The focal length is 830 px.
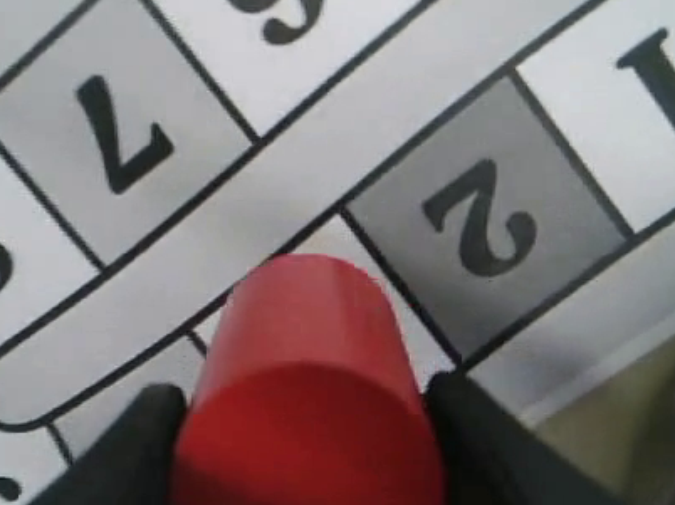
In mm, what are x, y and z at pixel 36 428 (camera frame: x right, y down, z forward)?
(-71, 42, 192)

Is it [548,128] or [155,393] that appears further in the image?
[548,128]

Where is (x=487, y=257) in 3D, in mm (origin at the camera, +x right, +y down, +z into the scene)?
(33, 1, 185)

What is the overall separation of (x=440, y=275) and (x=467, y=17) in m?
0.06

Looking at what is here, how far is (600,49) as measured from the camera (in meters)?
0.18

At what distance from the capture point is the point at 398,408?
0.10 meters

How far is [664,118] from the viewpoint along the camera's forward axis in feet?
0.59

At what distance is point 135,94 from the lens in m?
0.18

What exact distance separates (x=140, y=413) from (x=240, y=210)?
0.09 m

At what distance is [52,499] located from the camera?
8.2 cm

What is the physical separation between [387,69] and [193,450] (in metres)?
0.10

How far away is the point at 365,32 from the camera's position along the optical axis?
6.87 inches

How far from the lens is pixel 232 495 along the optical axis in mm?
98

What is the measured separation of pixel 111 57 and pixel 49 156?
0.085 feet

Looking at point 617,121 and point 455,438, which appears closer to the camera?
point 455,438

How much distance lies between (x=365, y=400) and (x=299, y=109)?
3.76 inches

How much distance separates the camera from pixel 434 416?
0.355ft

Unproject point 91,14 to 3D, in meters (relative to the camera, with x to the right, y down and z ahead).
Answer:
(-0.052, -0.051, 0.172)

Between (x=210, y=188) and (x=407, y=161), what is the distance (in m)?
0.04

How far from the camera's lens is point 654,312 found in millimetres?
188

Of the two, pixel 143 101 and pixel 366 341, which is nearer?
pixel 366 341
